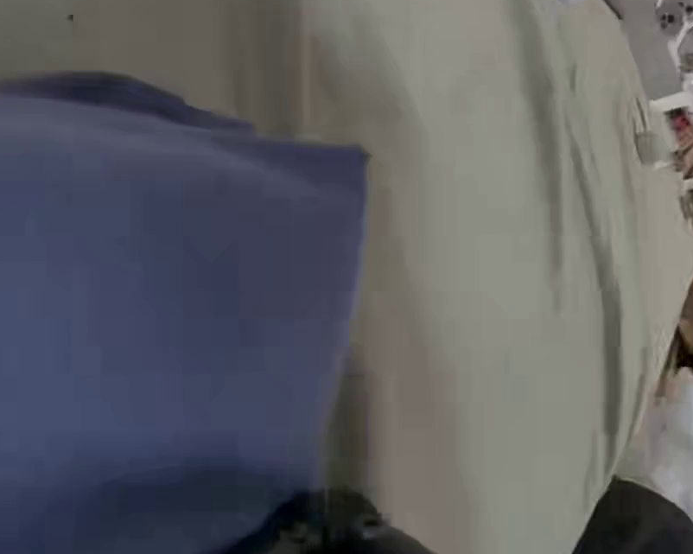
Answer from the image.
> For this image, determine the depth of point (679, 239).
Approximately 62.2 centimeters.
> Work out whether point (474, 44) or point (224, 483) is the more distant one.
Farther: point (474, 44)
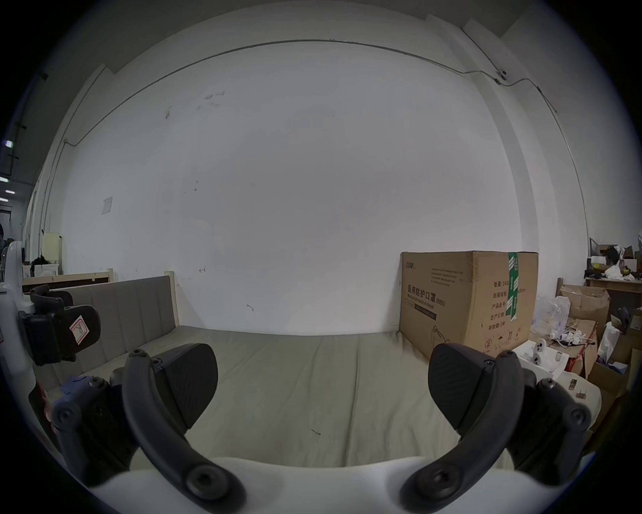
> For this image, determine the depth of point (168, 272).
Approximately 104.8 centimeters.
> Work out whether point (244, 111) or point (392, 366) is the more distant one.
Farther: point (244, 111)
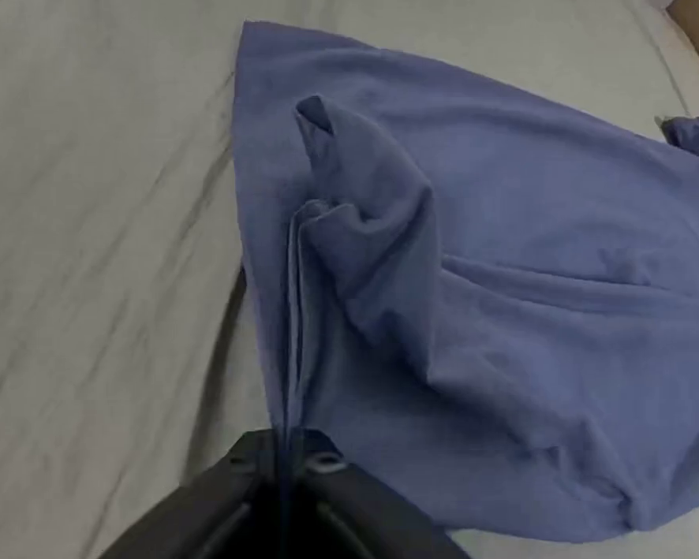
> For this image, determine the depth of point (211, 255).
Approximately 19.6 centimeters.
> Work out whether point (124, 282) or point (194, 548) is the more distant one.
Farther: point (124, 282)
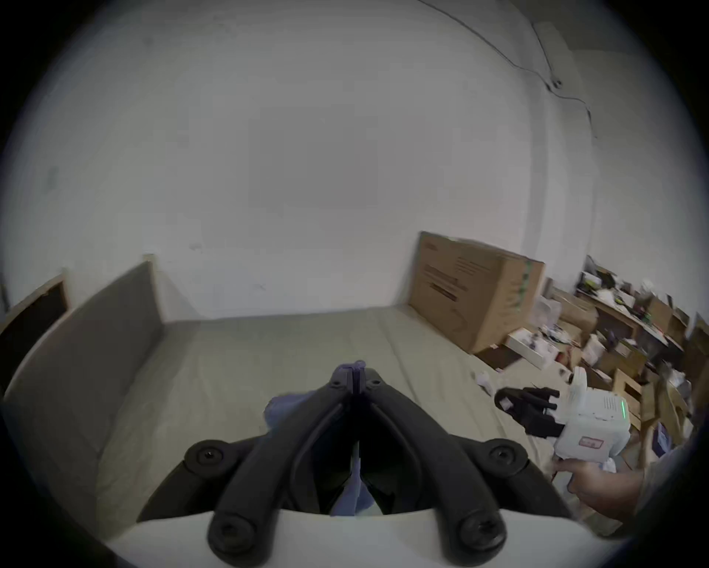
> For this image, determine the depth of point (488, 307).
Approximately 80.6 centimeters.
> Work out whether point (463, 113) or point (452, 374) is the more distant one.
Farther: point (463, 113)
